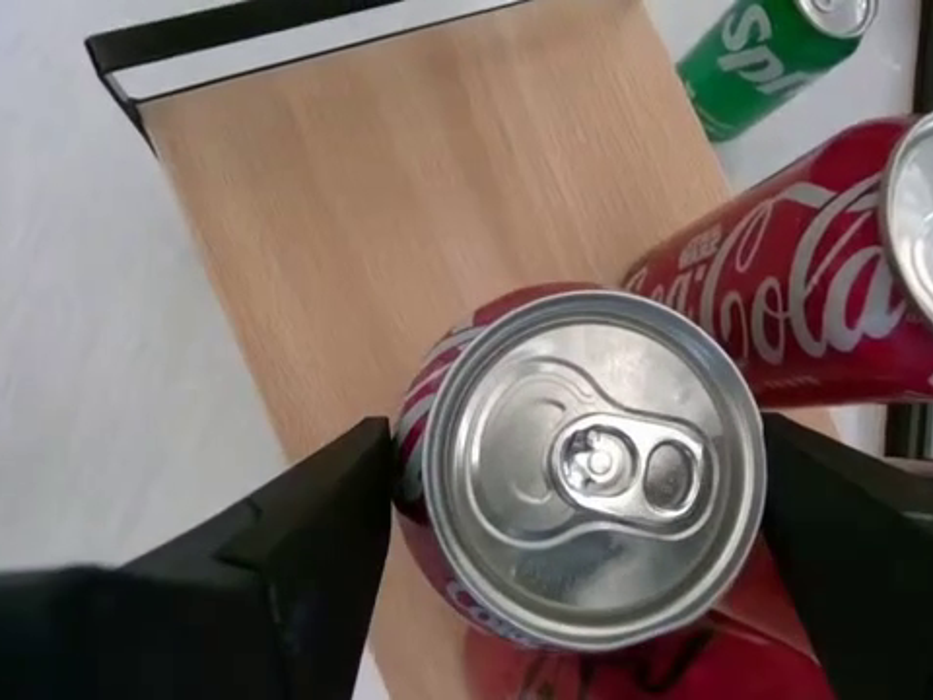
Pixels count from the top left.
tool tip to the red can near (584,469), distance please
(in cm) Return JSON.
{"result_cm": 1.0}
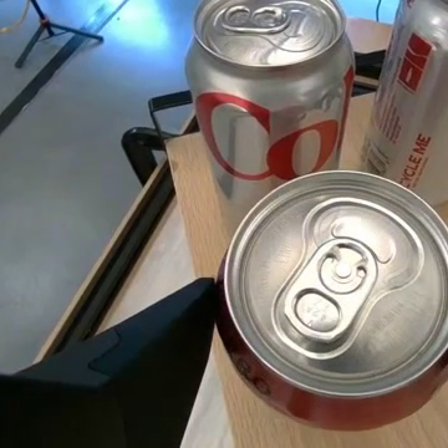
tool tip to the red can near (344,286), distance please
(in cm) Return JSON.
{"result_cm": 1.7}
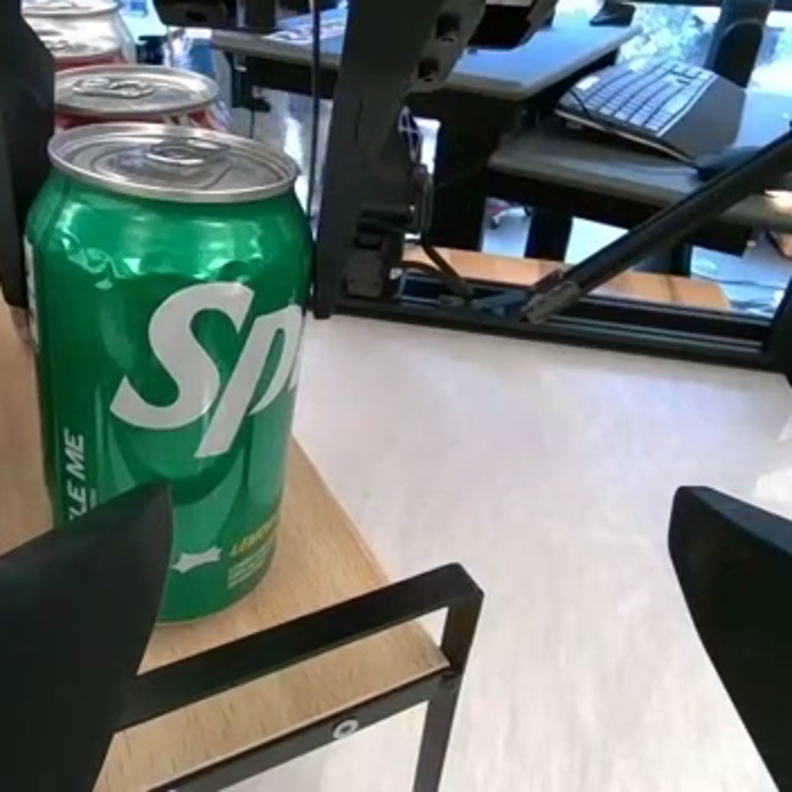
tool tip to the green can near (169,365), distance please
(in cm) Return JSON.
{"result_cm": 6.7}
